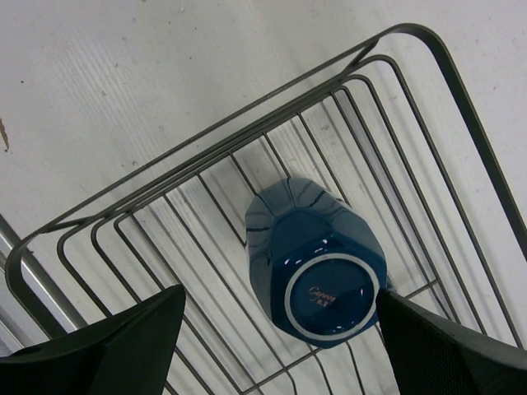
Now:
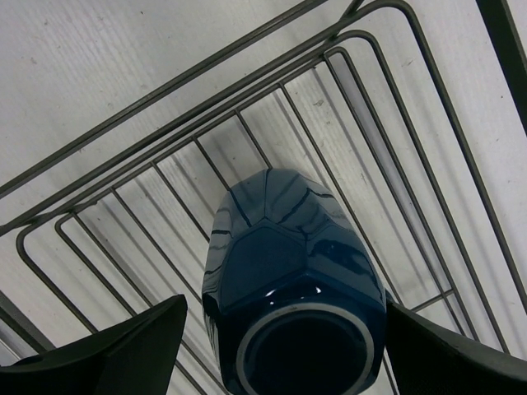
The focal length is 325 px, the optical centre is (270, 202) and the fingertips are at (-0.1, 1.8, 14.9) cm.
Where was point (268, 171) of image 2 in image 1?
[288, 179]
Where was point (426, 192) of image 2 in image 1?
[412, 199]
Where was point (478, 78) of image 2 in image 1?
[447, 109]
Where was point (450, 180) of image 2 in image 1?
[430, 190]
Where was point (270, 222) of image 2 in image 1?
[301, 208]
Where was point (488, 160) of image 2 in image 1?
[460, 174]
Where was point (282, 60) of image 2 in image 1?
[299, 95]
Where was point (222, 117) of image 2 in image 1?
[253, 137]
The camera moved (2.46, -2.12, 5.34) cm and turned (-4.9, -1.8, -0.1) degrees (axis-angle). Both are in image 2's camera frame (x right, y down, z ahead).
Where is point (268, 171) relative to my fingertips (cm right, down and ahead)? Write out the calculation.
Same point in image 1: (288, 179)
Lens distortion: small
With the camera's turn undone = (288, 179) rotated by (4.9, 1.8, 0.1) degrees = (299, 151)
Shift in x = 299 - 268 = 31 px
Pixels from centre = 299 - 270 = 29 px
Depth = (focal length * move right - pixels from centre * move ahead) / shift = (325 * 2.46 - 29 * 5.34) / 31 = (799.5 - 154.86) / 31 = 644.64 / 31 = 20.8 cm
Right of the camera = (x - centre x) * depth / focal length = (268 - 270) * 20.8 / 325 = -0.1 cm
Down from the camera = (y - centre y) * depth / focal length = (171 - 202) * 20.8 / 325 = -2.0 cm
Offset = (right, down, depth) - fingertips = (-0.1, -2.0, 20.8) - (-0.1, 1.8, 14.9) = (0.0, -3.8, 5.9) cm
Between the fingers? no
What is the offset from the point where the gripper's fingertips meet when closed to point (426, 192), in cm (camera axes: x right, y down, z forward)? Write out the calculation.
Same point in image 1: (412, 199)
Lens distortion: small
With the camera's turn undone = (412, 199) rotated by (4.9, 1.8, 0.1) degrees = (425, 171)
Shift in y = 171 - 192 = -21 px
Pixels from centre = 171 - 202 = -31 px
Depth = (focal length * move down - pixels from centre * move ahead) / shift = (325 * (-2.12) - (-31) * 5.34) / (-21) = (-689 - (-165.54)) / (-21) = -523.46 / (-21) = 24.9 cm
Right of the camera: about 12.1 cm
Down from the camera: about -0.8 cm
Offset = (right, down, depth) - fingertips = (12.1, -0.8, 24.9) - (-0.1, 1.8, 14.9) = (12.2, -2.6, 10.0) cm
Between the fingers? no
